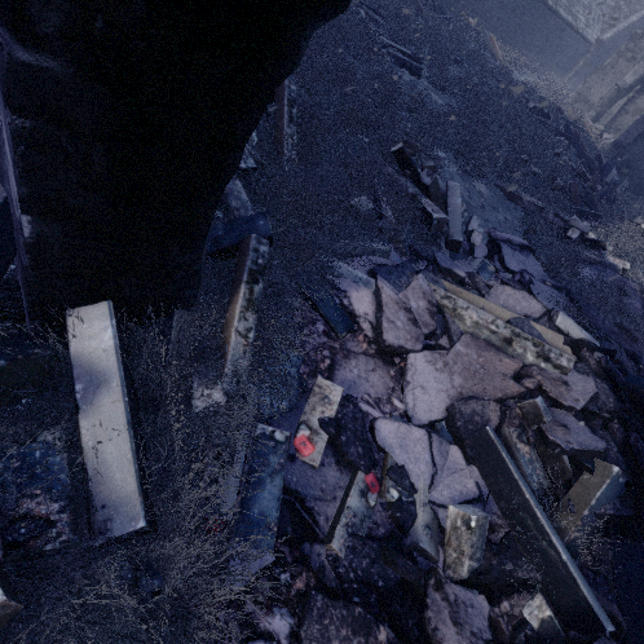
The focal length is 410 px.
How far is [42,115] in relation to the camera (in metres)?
1.37

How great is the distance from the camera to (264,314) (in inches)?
122

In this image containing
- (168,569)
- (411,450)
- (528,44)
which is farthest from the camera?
(528,44)

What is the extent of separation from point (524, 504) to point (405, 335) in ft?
5.21

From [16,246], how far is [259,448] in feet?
5.54

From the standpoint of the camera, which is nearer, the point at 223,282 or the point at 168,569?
the point at 168,569

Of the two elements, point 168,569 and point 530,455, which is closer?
point 168,569

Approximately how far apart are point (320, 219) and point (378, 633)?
315 cm

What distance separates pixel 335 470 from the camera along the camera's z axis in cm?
273

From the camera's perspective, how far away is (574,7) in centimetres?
2468

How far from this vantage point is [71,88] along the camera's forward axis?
1.33 meters

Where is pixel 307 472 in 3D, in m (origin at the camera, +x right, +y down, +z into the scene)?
(-0.09, 0.96, 2.61)

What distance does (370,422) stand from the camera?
3.11 m

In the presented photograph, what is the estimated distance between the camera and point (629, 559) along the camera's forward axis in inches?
108

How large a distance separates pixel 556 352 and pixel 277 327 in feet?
9.13

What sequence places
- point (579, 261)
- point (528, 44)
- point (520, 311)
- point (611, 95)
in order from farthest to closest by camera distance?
point (528, 44) → point (611, 95) → point (579, 261) → point (520, 311)

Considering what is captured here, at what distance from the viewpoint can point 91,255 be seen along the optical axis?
75.0 inches

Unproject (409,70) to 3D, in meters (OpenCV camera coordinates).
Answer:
(2.16, -6.15, 10.14)

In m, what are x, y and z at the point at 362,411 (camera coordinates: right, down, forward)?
(0.32, 0.69, 3.17)

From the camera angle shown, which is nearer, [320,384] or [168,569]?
[168,569]

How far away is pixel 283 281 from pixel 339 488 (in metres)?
1.65

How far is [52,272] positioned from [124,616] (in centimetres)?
153

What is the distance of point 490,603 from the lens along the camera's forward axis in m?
2.60
